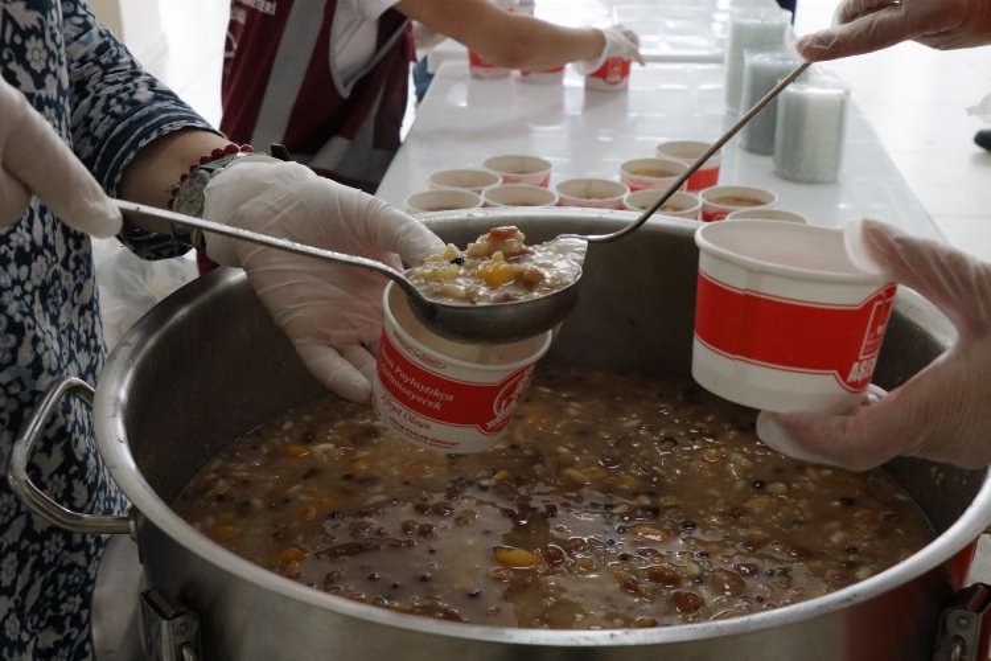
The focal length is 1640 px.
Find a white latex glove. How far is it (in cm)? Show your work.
Location: (312, 283)
Edge pixels: (249, 161), (370, 397)
Size in the image = sqrt((370 - 249)^2 + (397 - 161)^2) = 265 px
Actual size: about 15.4 cm
Distance from the camera = focal length * actual size / size in the image = 1640 * 15.4 / 265 = 95.3 cm
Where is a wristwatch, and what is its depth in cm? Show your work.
Location: (198, 181)
Edge pixels: (172, 235), (247, 144)
Size in the image = sqrt((247 - 172)^2 + (235 - 144)^2) = 118 px
Actual size: about 7.0 cm
Distance from the camera = focal length * actual size / size in the image = 1640 * 7.0 / 118 = 97.3 cm
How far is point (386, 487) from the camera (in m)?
0.956
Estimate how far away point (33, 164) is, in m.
0.716
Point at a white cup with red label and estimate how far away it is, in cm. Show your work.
Location: (786, 317)
Edge pixels: (697, 238), (866, 389)
Size in the image = sqrt((866 - 697)^2 + (389 - 238)^2) = 227 px
Actual size: about 11.4 cm
Distance from the camera = focal length * actual size / size in the image = 1640 * 11.4 / 227 = 82.4 cm
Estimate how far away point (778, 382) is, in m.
0.832
